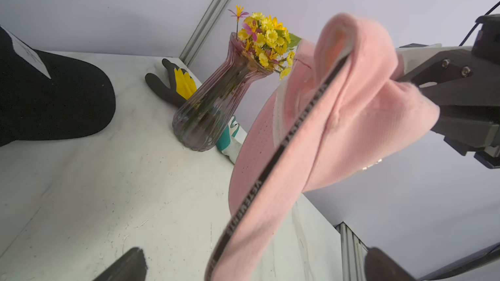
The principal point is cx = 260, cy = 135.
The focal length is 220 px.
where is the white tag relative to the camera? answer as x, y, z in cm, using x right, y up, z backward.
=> (-27.8, 9.2, -26.8)
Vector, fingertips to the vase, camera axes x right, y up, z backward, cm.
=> (-11.3, 7.8, -33.7)
